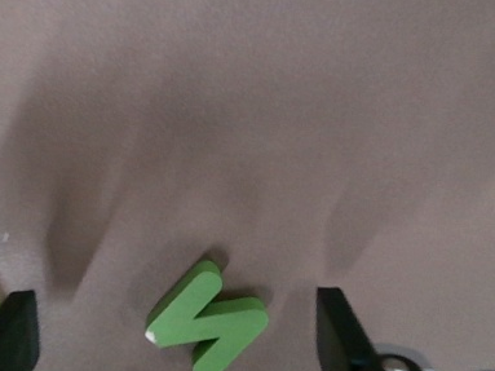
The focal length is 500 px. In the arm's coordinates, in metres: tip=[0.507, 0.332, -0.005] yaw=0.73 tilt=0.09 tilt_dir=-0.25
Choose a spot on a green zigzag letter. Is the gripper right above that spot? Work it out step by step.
Green zigzag letter: pixel (211, 319)
Where the gripper would land: (176, 300)
Gap right in the picture ≈ 0.011 m
Gap up in the picture ≈ -0.004 m
Picture right, in the arm's axes = (cos(yaw), sin(yaw)) = (cos(0.73), sin(0.73)) = (0.745, 0.667)
Picture up, in the arm's axes = (-sin(yaw), cos(yaw)) = (-0.667, 0.745)
Move = gap right × picture right + gap up × picture up = 0.011 × (0.745, 0.667) + (-0.004) × (-0.667, 0.745) = (0.011, 0.004) m
Target = tip + move = (0.507, 0.332) + (0.011, 0.004) = (0.518, 0.336) m
Length of the move = √(0.011² + 0.004²) = 0.012 m
Lined up (within 0.02 m)? 0.012 < 0.02, so yes
